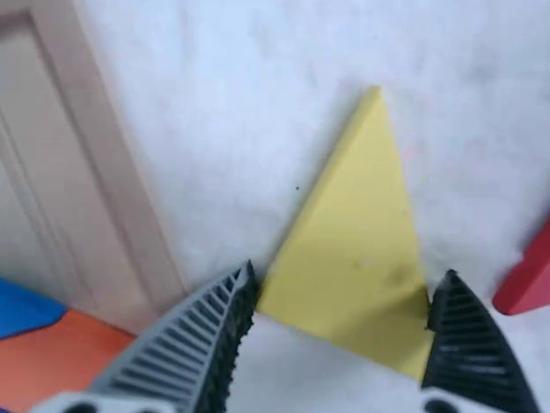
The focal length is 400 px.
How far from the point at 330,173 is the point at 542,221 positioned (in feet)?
0.212

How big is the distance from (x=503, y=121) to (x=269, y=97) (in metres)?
0.062

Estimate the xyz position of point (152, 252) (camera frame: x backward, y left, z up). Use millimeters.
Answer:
(-112, 34, -13)

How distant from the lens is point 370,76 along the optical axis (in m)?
0.101

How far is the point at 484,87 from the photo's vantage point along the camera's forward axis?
0.103 meters

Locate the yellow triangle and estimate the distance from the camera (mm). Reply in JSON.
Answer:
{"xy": [355, 250], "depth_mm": 110}

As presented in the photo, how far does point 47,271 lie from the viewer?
0.374 feet

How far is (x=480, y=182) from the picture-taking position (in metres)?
0.110

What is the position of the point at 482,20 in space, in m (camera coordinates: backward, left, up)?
(-0.098, -0.051, 0.046)

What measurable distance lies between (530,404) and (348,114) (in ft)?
0.244

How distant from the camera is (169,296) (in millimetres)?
117

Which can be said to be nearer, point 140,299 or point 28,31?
point 28,31

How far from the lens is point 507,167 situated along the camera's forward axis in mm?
109

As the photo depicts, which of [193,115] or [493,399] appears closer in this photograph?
[493,399]

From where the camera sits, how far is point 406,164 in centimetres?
10.8

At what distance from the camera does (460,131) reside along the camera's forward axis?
0.347ft

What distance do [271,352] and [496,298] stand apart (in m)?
0.071
